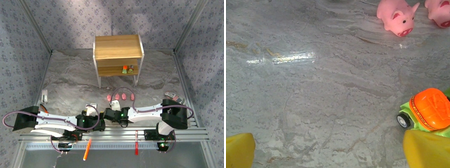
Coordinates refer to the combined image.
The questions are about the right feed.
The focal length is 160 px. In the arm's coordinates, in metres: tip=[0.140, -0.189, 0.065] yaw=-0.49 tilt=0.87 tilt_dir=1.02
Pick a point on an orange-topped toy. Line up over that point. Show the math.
Orange-topped toy: pixel (432, 108)
Where the gripper would land: (323, 144)
Error right in the image ≈ 0.077 m
Error up in the image ≈ 0.023 m
Image right, in the arm's axes = (cos(yaw), sin(yaw)) = (cos(-0.49), sin(-0.49)) = (0.882, -0.471)
Image up, in the arm's axes = (-sin(yaw), cos(yaw)) = (0.471, 0.882)
Move = error right · image right + error up · image up = 0.077 · (0.882, -0.471) + 0.023 · (0.471, 0.882) = (0.079, -0.016) m
New position = tip + move = (0.140, -0.189) + (0.079, -0.016) = (0.219, -0.205) m
Distance to move = √(0.079² + (-0.016)²) = 0.081 m
Lined up to begin with (within 0.02 m)? 0.081 ≥ 0.02, so no
